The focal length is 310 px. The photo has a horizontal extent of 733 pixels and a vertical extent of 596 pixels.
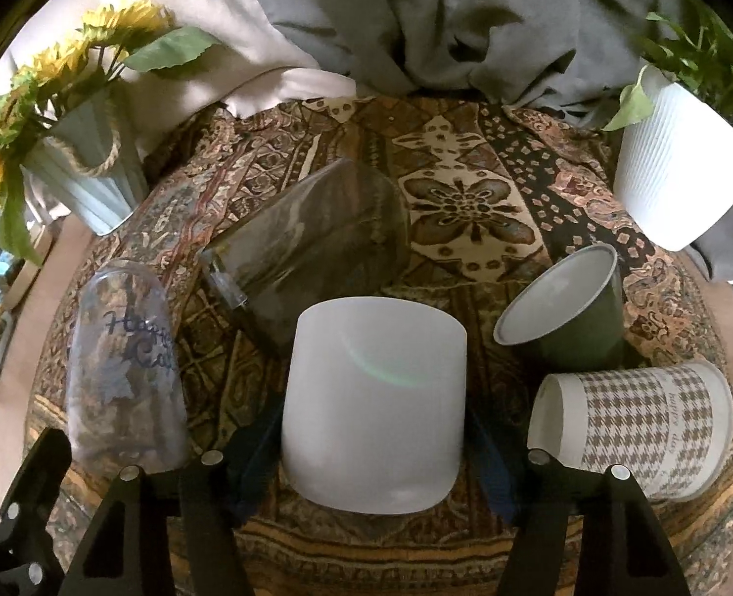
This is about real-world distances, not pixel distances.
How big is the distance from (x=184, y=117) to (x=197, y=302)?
287 millimetres

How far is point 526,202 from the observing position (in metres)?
0.216

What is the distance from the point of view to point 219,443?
0.442 feet

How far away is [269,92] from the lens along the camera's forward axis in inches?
12.17

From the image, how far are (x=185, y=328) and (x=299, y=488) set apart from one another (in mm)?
144

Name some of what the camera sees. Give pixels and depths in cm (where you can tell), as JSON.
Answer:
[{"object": "green cup", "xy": [567, 314]}, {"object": "white frosted cup", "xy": [375, 408], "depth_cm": 8.2}, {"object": "houndstooth paper cup", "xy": [636, 423]}, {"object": "smoky glass tumbler", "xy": [310, 245]}, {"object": "white plant pot", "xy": [676, 171]}, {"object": "patterned cloth", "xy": [459, 210], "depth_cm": 21.3}]

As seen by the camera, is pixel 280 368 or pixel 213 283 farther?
pixel 280 368

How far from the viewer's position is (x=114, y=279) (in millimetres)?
129

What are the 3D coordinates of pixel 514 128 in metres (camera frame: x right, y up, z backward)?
(0.163, 0.193, -0.273)

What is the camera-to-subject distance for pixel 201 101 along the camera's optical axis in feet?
0.923

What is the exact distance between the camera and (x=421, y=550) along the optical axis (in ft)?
0.326

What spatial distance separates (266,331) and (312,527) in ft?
0.309

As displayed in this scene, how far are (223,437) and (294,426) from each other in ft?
0.257

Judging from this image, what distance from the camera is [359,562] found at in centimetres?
9.8

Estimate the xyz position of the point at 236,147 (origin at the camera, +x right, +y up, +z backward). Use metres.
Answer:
(-0.159, 0.187, -0.317)

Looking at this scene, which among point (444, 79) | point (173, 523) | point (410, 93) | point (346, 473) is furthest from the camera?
point (410, 93)

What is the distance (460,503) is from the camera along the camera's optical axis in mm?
110

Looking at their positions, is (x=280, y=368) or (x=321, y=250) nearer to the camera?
(x=321, y=250)
